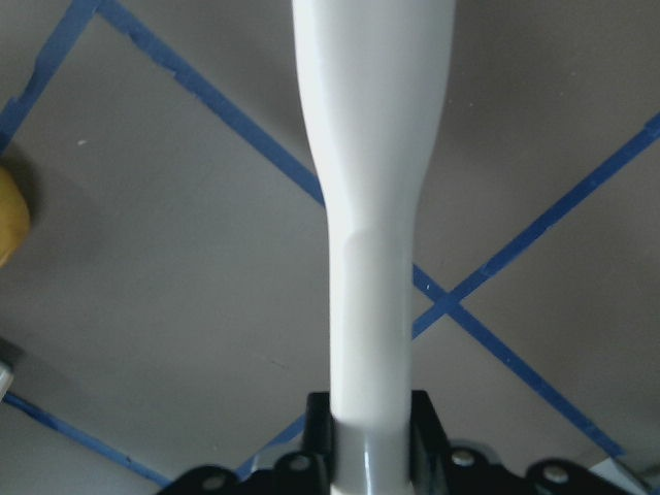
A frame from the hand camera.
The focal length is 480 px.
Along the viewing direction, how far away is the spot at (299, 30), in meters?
0.136 meters
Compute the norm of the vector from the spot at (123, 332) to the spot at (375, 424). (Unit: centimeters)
19.7 centimeters
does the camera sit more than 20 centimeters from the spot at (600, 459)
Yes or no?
yes
